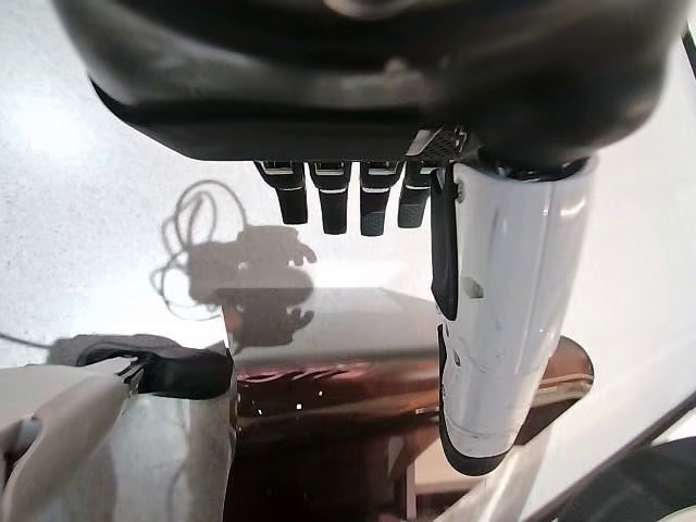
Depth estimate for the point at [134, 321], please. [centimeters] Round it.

44 centimeters

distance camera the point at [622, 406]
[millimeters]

784 millimeters

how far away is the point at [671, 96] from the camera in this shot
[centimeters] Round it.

107 centimeters

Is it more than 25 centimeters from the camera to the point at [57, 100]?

yes

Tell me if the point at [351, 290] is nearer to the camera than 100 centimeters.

yes

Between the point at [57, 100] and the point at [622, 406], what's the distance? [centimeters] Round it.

116 centimeters

